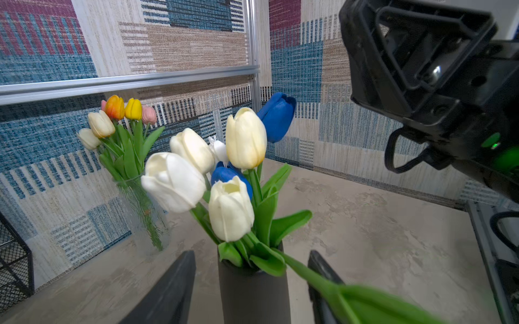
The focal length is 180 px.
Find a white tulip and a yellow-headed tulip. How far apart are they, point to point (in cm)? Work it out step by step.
White tulip: pixel (231, 212), depth ≈ 12.3 cm
Yellow-headed tulip: pixel (134, 107), depth ≈ 39.0 cm
Gap in the image plane ≈ 26.9 cm
Depth gap = 39.0 − 12.3 = 26.7 cm
Total distance = √(gap in the image plane² + depth gap²) = √(26.9² + 26.7²) = 37.9 cm
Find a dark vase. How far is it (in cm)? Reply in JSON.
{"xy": [253, 292], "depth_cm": 17.6}
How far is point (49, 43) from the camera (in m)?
0.364
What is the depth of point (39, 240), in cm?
41.1
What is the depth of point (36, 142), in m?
0.383
